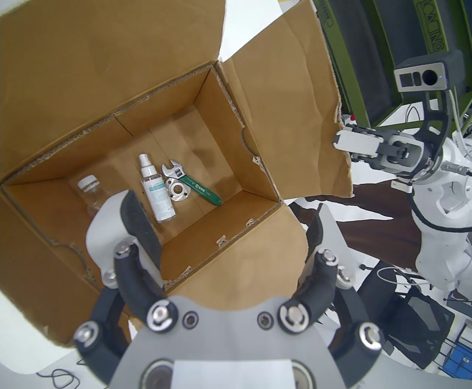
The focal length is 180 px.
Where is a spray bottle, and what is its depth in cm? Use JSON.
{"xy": [156, 196], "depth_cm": 33.9}
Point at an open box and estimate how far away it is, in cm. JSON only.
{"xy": [228, 121], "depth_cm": 28.8}
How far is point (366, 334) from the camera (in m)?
0.061
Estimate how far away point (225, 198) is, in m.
0.421
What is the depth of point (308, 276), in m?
0.079
